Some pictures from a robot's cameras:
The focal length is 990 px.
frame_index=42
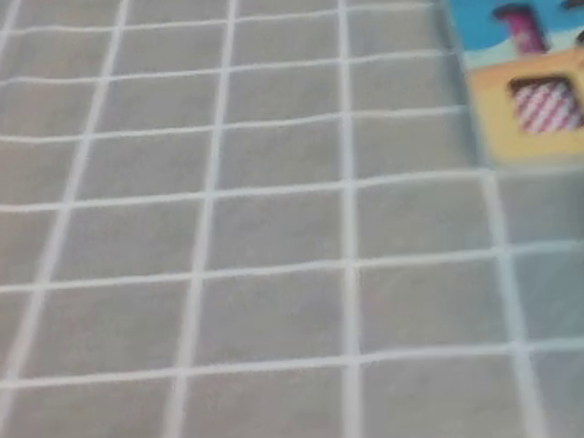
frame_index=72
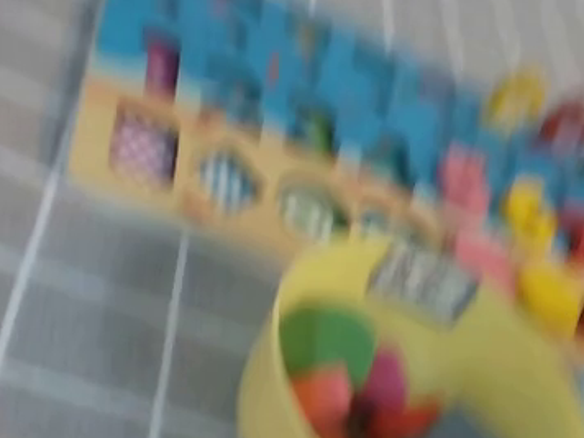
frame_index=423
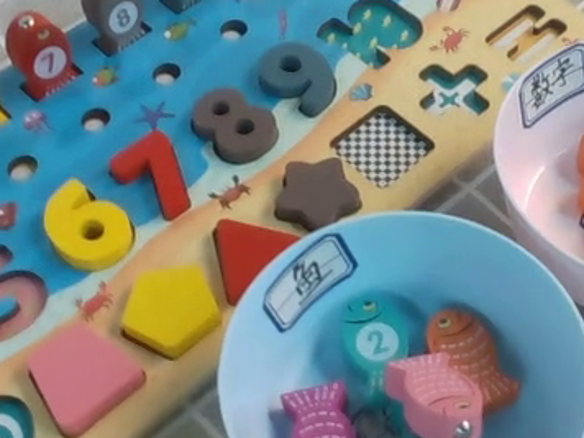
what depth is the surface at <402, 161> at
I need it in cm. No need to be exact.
Around 42 cm
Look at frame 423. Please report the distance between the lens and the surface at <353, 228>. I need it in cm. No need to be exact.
Around 35 cm
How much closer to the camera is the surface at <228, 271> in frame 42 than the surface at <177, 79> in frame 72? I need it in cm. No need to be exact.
7 cm
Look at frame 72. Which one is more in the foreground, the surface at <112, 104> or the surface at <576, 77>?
The surface at <112, 104>
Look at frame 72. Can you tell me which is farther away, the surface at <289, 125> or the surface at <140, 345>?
The surface at <289, 125>
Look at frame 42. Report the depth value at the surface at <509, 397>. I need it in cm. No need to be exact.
Around 28 cm
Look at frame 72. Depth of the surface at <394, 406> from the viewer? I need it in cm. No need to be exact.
Around 33 cm
